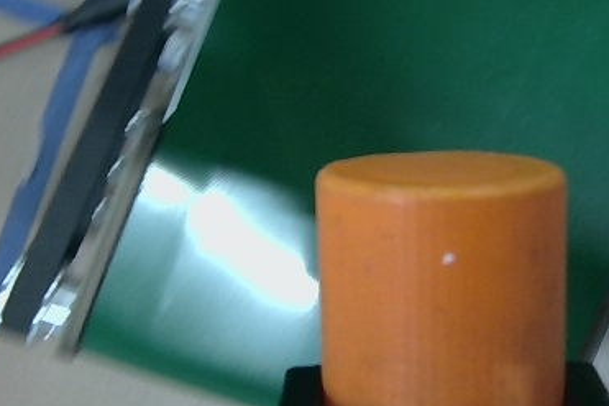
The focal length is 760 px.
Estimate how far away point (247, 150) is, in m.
0.228
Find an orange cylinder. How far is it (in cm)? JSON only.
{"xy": [442, 245], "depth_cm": 12.7}
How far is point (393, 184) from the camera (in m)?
0.130
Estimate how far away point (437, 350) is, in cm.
12.8
